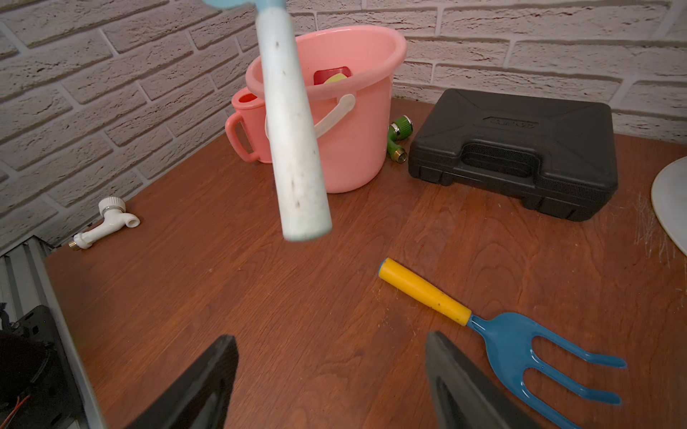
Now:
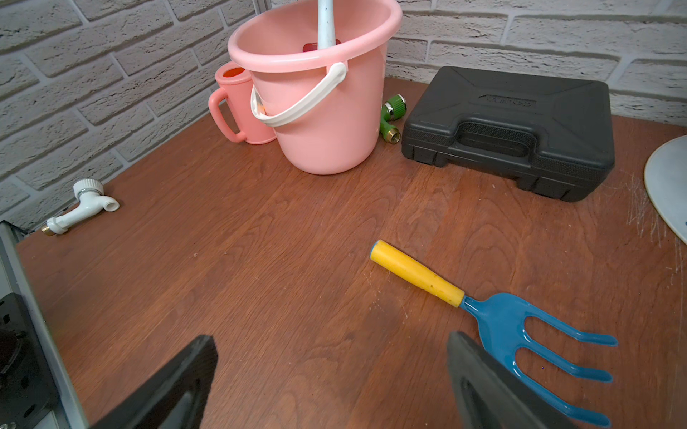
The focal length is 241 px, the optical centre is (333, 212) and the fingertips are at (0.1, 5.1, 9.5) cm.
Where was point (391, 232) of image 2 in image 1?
[399, 250]
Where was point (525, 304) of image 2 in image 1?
[532, 323]
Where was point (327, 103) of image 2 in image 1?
[337, 129]
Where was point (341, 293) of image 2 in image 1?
[350, 310]
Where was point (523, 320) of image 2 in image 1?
[530, 340]
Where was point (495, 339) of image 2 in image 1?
[503, 359]
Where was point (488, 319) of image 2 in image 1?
[495, 339]
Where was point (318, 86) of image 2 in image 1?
[329, 115]
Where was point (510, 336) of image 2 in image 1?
[517, 356]
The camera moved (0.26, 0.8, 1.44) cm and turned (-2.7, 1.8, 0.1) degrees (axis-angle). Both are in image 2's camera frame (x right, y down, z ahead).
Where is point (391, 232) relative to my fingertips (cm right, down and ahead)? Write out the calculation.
Same point in image 1: (399, 250)
Lens distortion: small
Without the rotation = (399, 250) rotated by (2.7, -1.8, -0.1) degrees = (391, 238)
Disparity in y = 238 − 232 = 6 px, too small to triangulate
Depth by eye ≈ 31.7 cm
Right of the camera = (x − centre x) × depth ÷ focal length = (391 − 333) × 31.7 ÷ 241 = 7.6 cm
Down from the camera = (y − centre y) × depth ÷ focal length = (232 − 212) × 31.7 ÷ 241 = 2.6 cm
From the fingertips = (right, down, depth) − fingertips = (7.6, 2.6, 31.7) − (0.1, 5.1, 9.5) = (7.5, -2.5, 22.2) cm
Would the fingertips close on that exact spot? no
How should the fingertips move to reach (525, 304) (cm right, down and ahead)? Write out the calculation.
Same point in image 1: (532, 323)
Lens distortion: small
Without the rotation = (532, 323) rotated by (2.7, -1.8, -0.1) degrees = (516, 307)
Disparity in x = 516 − 525 = -9 px, too small to triangulate
Depth by eye ≈ 23.7 cm
Right of the camera ≈ 18.9 cm
Down from the camera ≈ 8.5 cm
From the fingertips = (right, down, depth) − fingertips = (18.9, 8.5, 23.7) − (0.1, 5.1, 9.5) = (18.8, 3.4, 14.2) cm
Would the fingertips close on that exact spot? no
